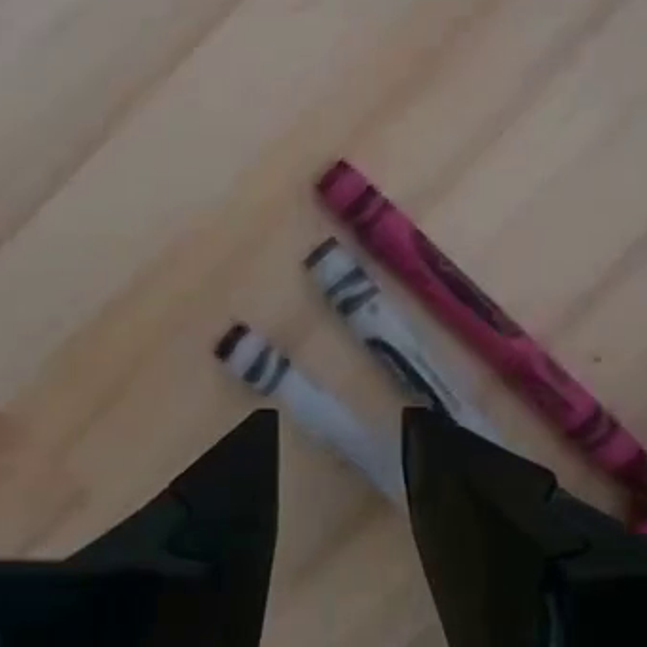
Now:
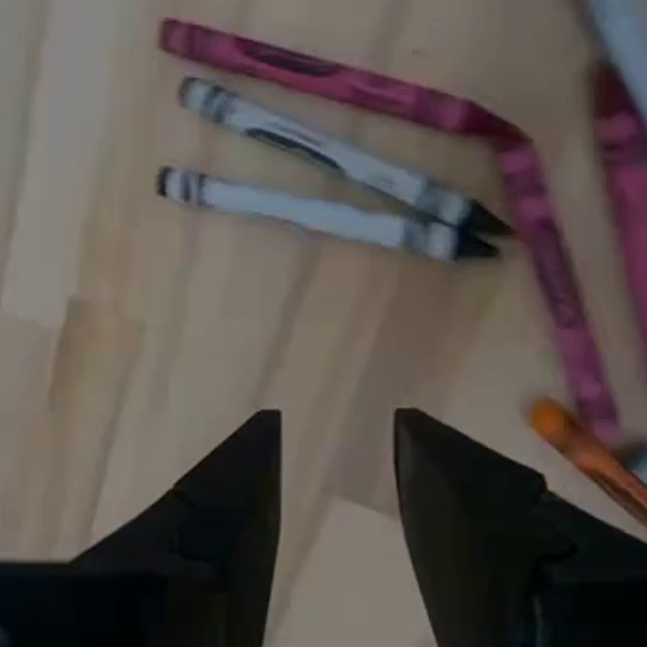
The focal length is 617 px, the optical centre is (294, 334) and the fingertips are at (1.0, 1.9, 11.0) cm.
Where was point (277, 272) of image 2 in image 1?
[320, 515]
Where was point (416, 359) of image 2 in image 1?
out of view
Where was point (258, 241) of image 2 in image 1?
[308, 474]
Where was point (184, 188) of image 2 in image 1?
[256, 365]
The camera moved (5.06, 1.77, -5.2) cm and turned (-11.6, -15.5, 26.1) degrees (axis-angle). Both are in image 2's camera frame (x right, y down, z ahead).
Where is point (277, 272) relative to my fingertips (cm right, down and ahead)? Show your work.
In image 1: (320, 515)
Lens distortion: small
With the camera's turn undone = (320, 515) rotated by (11.6, 15.5, -26.1) degrees = (537, 327)
Disparity in x = 537 - 277 = 260 px
Pixels from centre = 537 - 294 = 243 px
Depth = (focal length * move right - pixels from centre * move ahead) / disparity = (617 * 5.06 - 243 * (-5.2)) / 260 = (3122.02 - (-1263.6)) / 260 = 4385.62 / 260 = 16.9 cm
Right of the camera = (x - centre x) * depth / focal length = (277 - 294) * 16.9 / 617 = -0.5 cm
Down from the camera = (y - centre y) * depth / focal length = (272 - 334) * 16.9 / 617 = -1.7 cm
Offset = (right, down, depth) - fingertips = (-0.5, -1.7, 16.9) - (1.0, 1.9, 11.0) = (-1.5, -3.6, 5.9) cm
Between the fingers? no
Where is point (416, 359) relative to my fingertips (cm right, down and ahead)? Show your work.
In image 1: out of view, so can't triangulate
Depth ≈ 16.9 cm
Right of the camera = (x - centre x) * depth / focal length = (416 - 294) * 16.9 / 617 = 3.3 cm
Down from the camera = (y - centre y) * depth / focal length = (359 - 334) * 16.9 / 617 = 0.7 cm
Offset = (right, down, depth) - fingertips = (3.3, 0.7, 16.9) - (1.0, 1.9, 11.0) = (2.3, -1.2, 5.9) cm
Between the fingers? no
